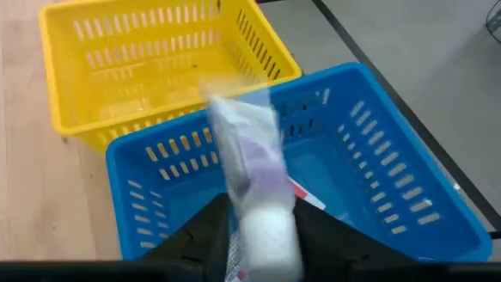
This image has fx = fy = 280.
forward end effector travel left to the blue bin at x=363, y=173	0.067 meters
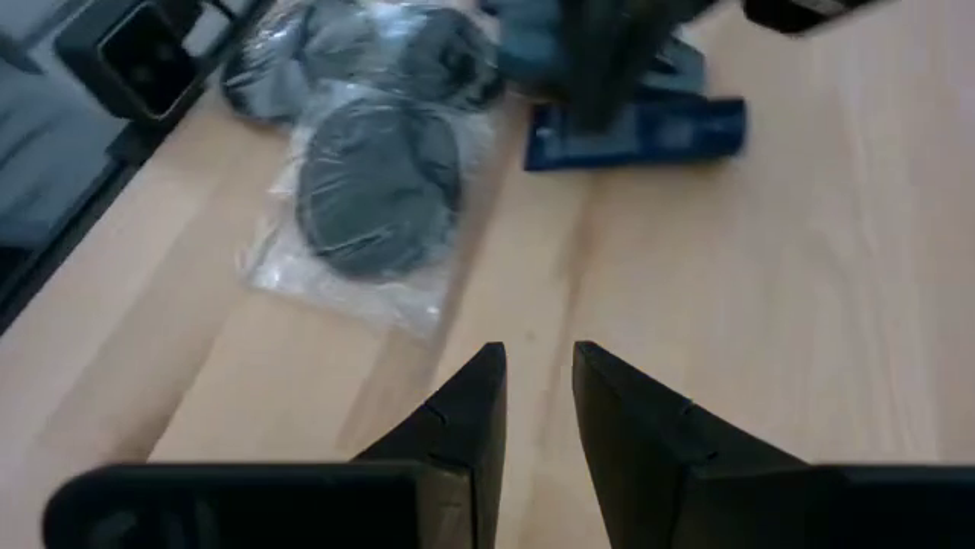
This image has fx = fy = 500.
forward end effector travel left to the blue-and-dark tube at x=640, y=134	0.143 meters
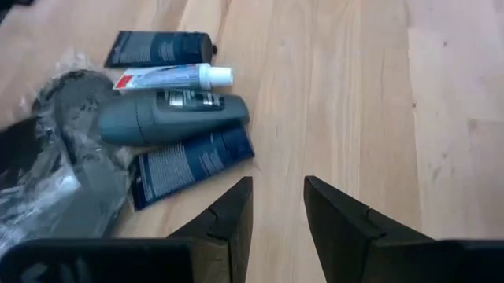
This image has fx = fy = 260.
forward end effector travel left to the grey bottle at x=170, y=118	0.082 meters
